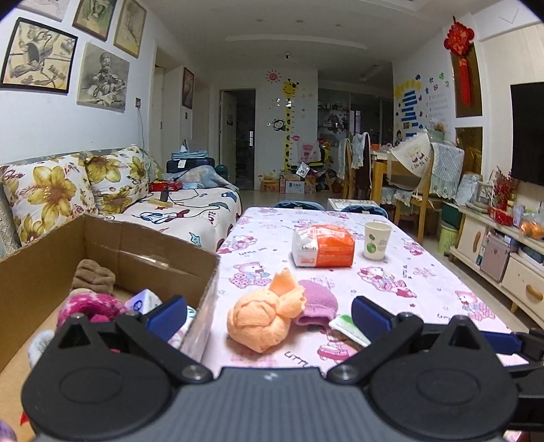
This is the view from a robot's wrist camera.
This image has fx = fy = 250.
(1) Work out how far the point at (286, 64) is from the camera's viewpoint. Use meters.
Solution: 3.318 m.
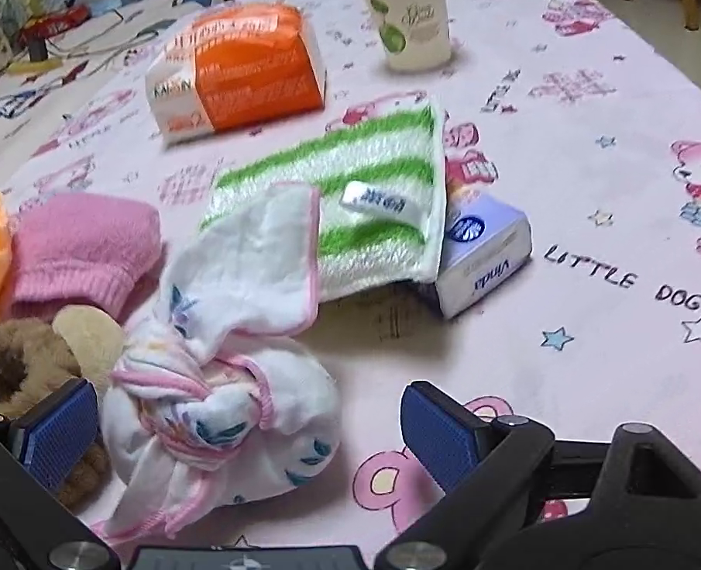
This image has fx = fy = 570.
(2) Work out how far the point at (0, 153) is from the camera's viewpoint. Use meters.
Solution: 0.780 m.
